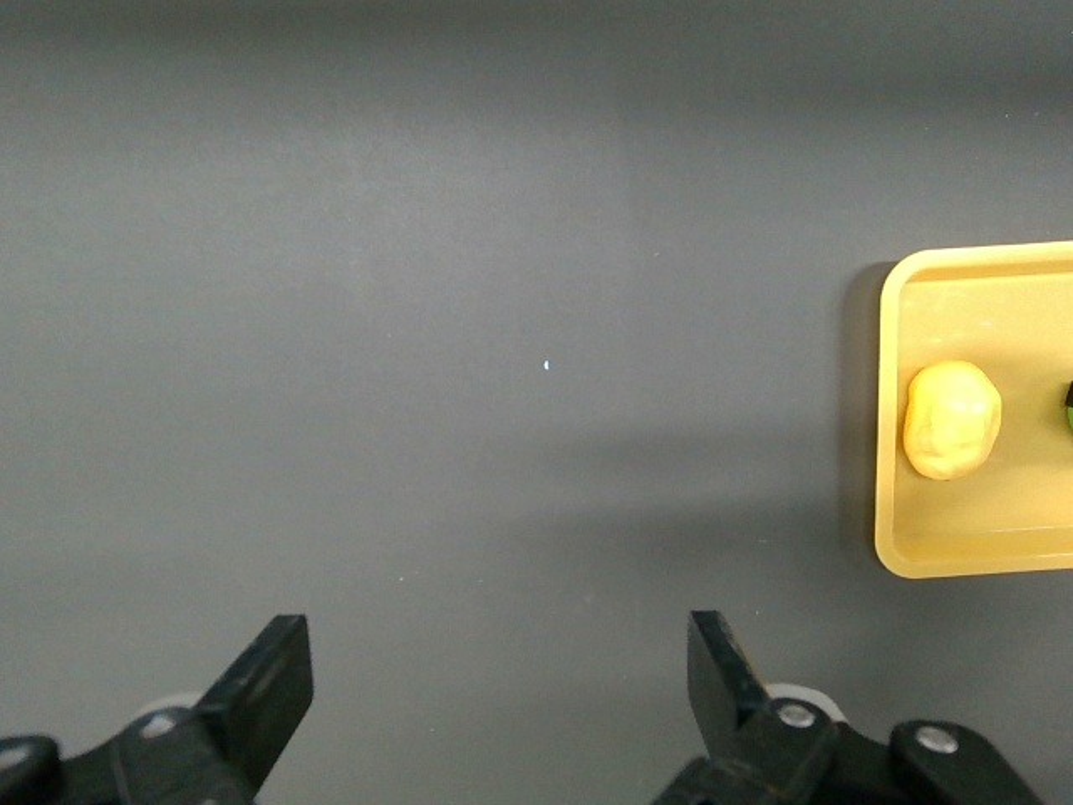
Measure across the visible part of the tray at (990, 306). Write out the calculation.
Actual span ≈ 26.1 cm
Opposite edges: (974, 249), (974, 572)
Span in the image = 572 - 249 = 323 px
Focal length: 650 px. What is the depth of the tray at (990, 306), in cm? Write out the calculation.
Distance = focal length · actual span / span in the image = 650 · 26.1 / 323 = 52.5 cm
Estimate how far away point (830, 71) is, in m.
0.49
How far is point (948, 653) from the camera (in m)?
0.57
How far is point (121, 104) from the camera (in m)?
0.49
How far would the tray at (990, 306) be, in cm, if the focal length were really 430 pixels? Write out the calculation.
Distance = focal length · actual span / span in the image = 430 · 26.1 / 323 = 34.7 cm
